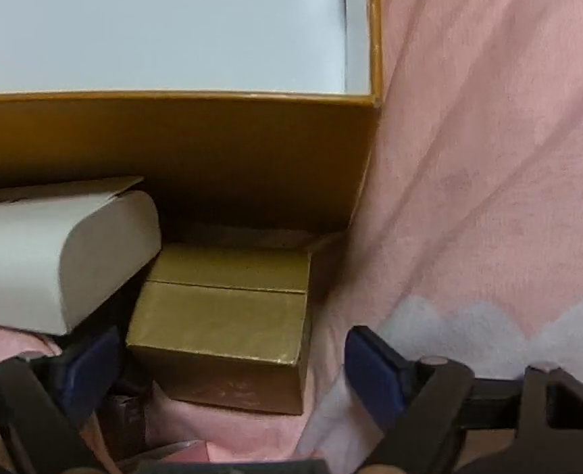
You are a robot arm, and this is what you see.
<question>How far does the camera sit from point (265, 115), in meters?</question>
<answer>0.127</answer>
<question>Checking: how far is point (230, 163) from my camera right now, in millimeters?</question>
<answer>153</answer>
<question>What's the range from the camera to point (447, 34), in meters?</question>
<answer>0.181</answer>
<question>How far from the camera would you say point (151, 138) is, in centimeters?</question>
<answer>14.1</answer>
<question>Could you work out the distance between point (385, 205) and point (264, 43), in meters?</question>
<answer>0.116</answer>
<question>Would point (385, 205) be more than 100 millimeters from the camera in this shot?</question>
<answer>Yep.</answer>
